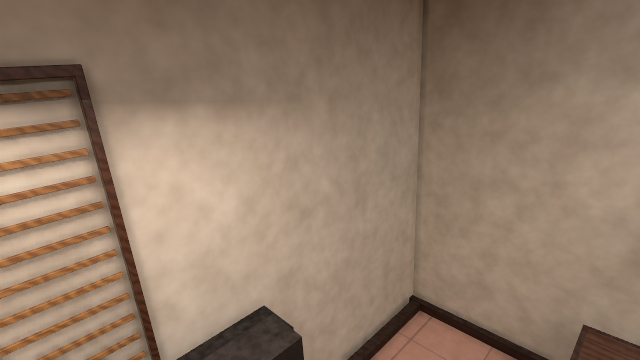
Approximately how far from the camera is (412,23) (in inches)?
100.19

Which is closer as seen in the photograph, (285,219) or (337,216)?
(285,219)

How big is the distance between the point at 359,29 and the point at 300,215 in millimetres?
1228

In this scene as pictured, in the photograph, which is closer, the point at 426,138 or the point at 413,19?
the point at 413,19

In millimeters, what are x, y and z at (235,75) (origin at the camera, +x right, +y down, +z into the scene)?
(-401, -495, 1616)

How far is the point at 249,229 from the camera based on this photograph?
184.7 centimetres

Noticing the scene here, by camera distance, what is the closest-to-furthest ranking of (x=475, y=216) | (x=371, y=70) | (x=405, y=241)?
(x=371, y=70) < (x=475, y=216) < (x=405, y=241)

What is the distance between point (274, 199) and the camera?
6.334 feet

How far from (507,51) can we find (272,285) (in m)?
2.157

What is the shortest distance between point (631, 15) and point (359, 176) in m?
1.741

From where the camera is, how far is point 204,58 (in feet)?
4.911

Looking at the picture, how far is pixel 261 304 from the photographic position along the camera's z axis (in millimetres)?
2014

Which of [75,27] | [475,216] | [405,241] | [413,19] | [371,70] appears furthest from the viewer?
[405,241]

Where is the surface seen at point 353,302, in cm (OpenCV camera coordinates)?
(26.6, 97.2, 270.5)

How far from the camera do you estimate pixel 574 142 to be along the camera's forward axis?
2.151m

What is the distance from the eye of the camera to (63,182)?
3.956 feet

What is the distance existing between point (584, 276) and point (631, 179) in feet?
2.384

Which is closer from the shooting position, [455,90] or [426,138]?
[455,90]

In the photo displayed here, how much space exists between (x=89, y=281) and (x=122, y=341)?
318mm

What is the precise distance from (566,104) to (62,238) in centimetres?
272.3

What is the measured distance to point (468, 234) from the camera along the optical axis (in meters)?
2.836

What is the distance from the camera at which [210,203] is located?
5.421 feet

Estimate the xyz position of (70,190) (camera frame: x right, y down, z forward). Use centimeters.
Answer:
(-91.0, 3.8, 124.4)
